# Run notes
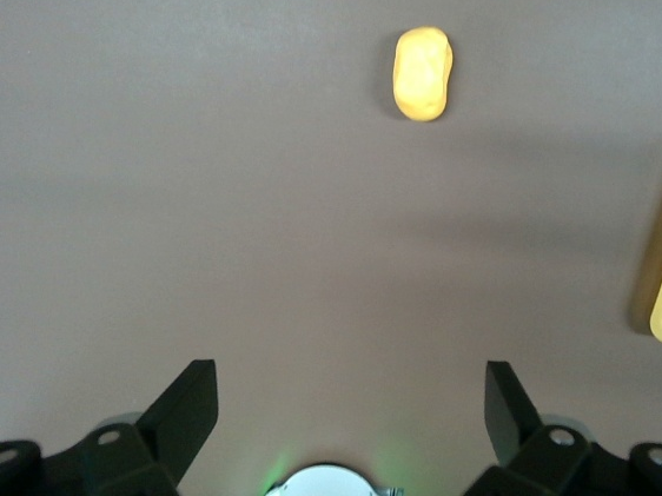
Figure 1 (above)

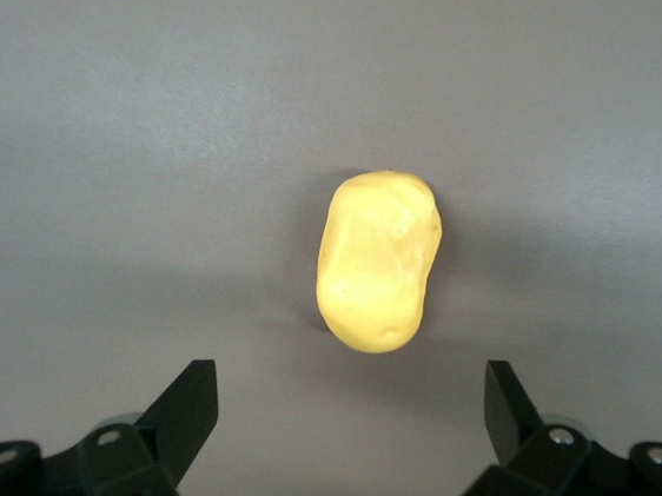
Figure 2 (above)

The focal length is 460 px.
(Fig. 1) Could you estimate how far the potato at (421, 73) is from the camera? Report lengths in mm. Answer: 439mm.
